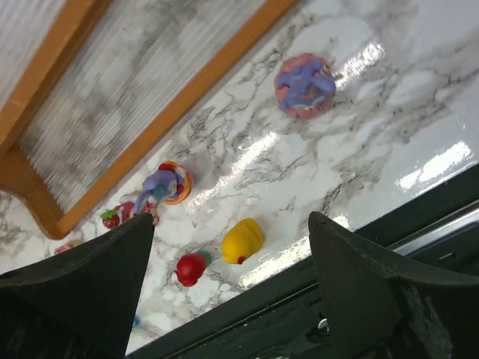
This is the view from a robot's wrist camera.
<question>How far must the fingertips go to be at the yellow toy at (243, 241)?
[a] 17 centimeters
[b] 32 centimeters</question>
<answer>a</answer>
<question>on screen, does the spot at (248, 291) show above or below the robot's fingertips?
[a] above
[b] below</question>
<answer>b</answer>
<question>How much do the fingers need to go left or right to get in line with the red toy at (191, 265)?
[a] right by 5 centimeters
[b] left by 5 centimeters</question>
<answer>b</answer>
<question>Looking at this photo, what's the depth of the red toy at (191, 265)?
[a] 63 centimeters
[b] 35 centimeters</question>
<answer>b</answer>
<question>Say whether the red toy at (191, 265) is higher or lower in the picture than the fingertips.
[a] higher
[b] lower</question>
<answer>b</answer>
